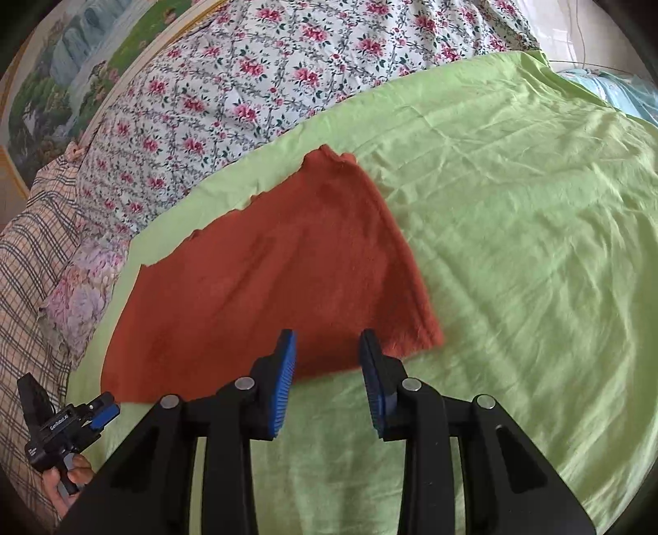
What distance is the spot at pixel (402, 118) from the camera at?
30.0 centimetres.

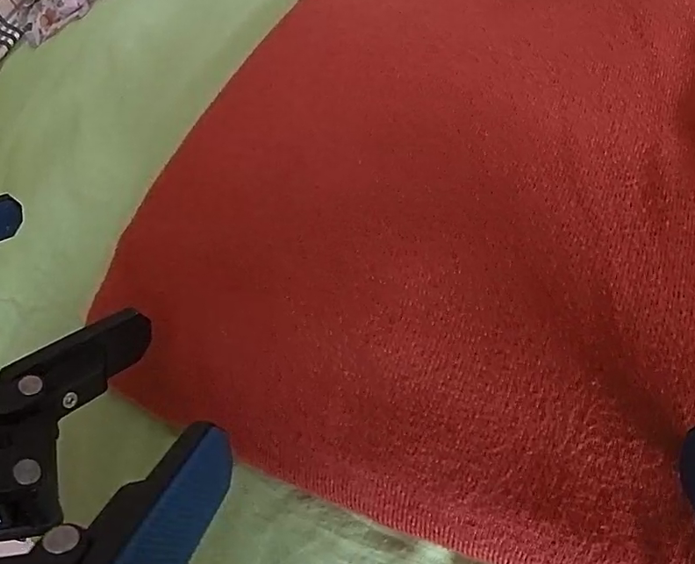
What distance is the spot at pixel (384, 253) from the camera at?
16.0 centimetres.

